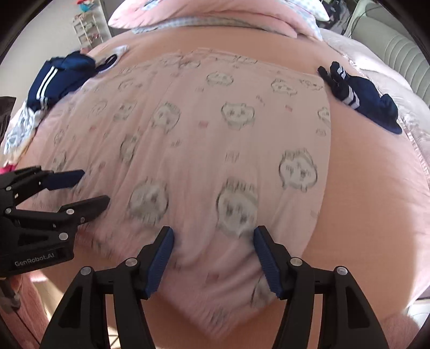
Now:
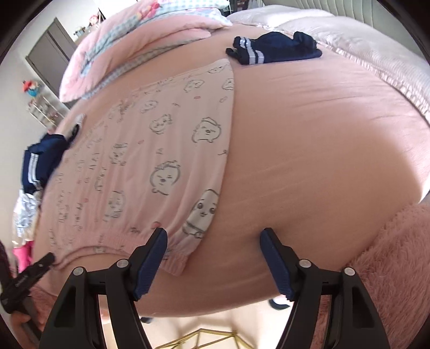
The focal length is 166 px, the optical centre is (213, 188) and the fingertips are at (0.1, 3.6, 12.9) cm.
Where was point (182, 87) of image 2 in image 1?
[268, 80]
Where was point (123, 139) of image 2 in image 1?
[176, 102]
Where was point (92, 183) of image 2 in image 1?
[113, 141]
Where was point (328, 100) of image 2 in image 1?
[398, 198]
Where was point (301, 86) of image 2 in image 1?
[385, 167]
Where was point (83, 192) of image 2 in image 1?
[96, 147]
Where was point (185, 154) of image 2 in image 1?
[268, 186]
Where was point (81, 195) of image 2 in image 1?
[91, 150]
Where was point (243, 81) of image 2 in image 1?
[338, 121]
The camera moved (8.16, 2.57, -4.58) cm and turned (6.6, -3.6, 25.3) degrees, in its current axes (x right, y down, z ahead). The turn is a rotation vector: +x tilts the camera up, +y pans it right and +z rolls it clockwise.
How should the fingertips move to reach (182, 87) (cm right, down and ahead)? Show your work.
Match in image 1: (268, 80)
Lens distortion: too large to triangulate
Depth by eye ≈ 25.9 cm
Right of the camera ≈ -5.7 cm
Down from the camera ≈ -18.5 cm
Offset = (right, down, depth) − fingertips = (-5.7, -18.5, 25.9) − (0.1, 3.6, 12.9) = (-5.8, -22.1, 13.0) cm
Would closing now pinch that exact spot? no
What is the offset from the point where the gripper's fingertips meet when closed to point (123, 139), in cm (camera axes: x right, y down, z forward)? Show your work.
Match in image 1: (176, 102)
Lens distortion: too large to triangulate
Depth by eye ≈ 24.1 cm
Right of the camera ≈ -15.2 cm
Down from the camera ≈ -8.3 cm
Offset = (right, down, depth) − fingertips = (-15.2, -8.3, 24.1) − (0.1, 3.6, 12.9) = (-15.3, -11.9, 11.2) cm
Would closing now pinch that exact spot? no
